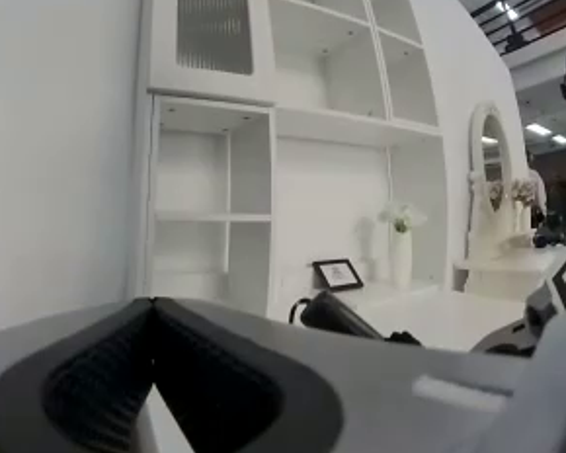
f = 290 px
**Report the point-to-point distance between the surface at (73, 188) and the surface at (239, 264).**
49.3 centimeters

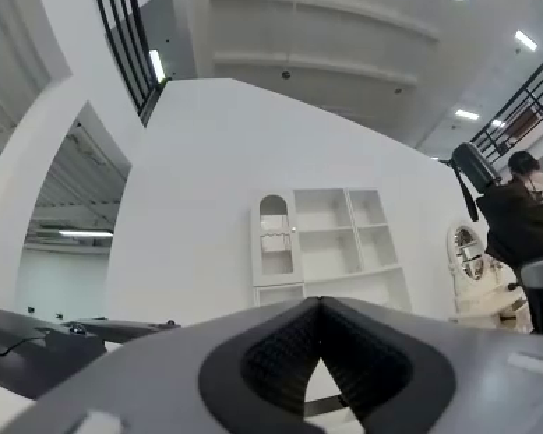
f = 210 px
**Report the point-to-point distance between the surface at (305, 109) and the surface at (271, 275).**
193.8 centimeters

